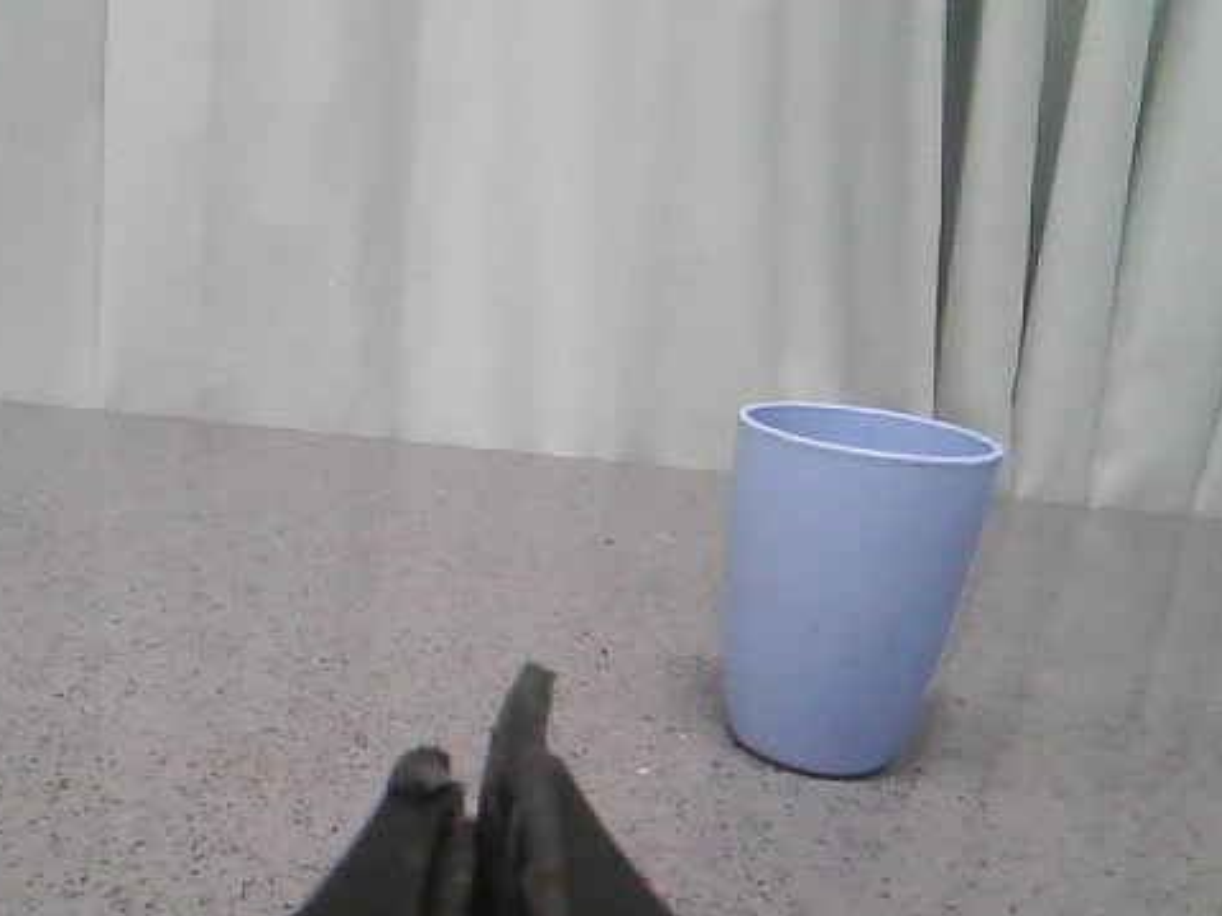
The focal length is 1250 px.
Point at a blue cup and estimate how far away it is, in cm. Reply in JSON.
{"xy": [858, 503], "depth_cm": 35.5}
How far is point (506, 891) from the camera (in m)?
0.10
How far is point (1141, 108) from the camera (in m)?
0.76
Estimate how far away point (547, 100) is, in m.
0.73
